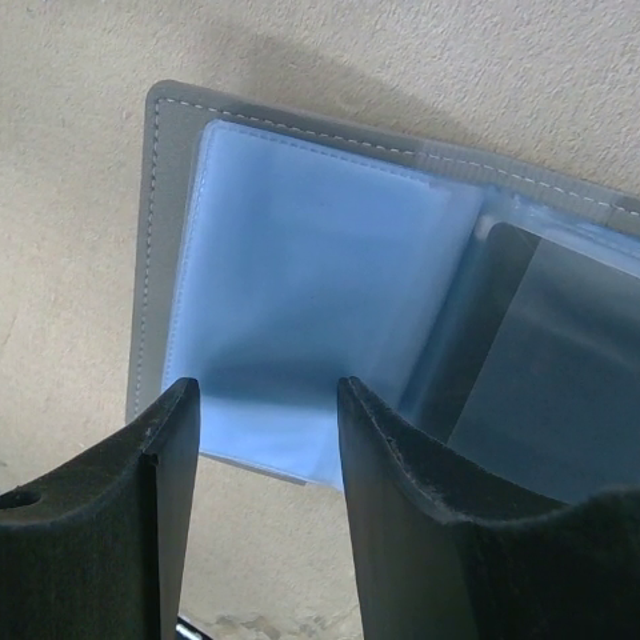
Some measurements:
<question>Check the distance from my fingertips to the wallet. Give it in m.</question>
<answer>0.075 m</answer>
